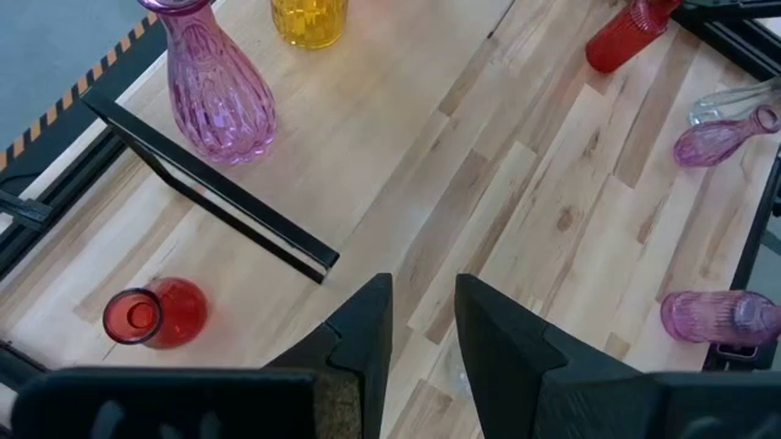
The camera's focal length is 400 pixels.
Sliding the red vase at column 155, row 312 toward the yellow vase at column 308, row 18? Push it left or right, as the camera sees it?

right

If the red vase at column 155, row 312 and the yellow vase at column 308, row 18 got mixed up and traded places, where would the yellow vase at column 308, row 18 sit relative to the red vase at column 155, row 312 afterward, right or left?

left

